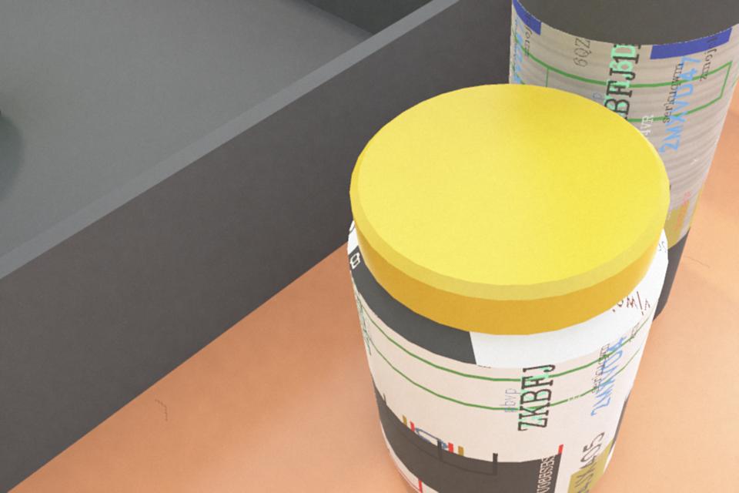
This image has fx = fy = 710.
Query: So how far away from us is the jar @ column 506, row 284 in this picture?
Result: 0.131 metres
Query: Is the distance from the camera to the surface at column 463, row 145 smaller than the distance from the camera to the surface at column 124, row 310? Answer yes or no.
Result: Yes
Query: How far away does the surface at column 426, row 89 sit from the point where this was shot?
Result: 0.275 metres
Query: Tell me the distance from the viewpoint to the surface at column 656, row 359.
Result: 0.237 metres
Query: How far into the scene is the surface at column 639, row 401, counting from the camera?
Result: 0.227 metres
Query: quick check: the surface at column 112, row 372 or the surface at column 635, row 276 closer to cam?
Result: The surface at column 635, row 276
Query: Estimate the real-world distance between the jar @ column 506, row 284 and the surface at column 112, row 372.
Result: 0.156 metres
